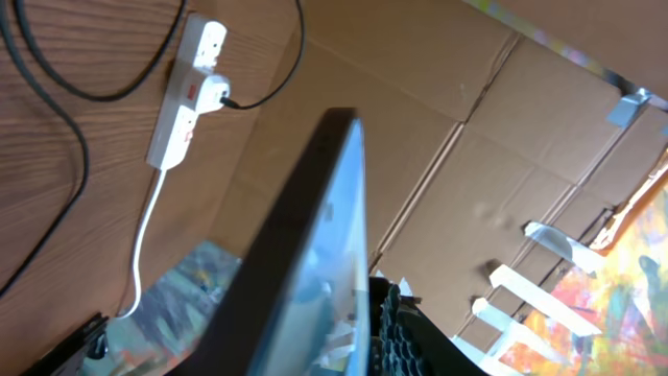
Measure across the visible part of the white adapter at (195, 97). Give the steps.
Actual span ≈ 20.4 cm
Opposite edges: (175, 165), (218, 22)
Apparent span = sqrt((218 - 175)^2 + (165 - 22)^2) = 149 px
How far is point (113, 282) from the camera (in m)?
0.545
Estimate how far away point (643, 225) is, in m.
0.789
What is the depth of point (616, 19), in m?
0.521
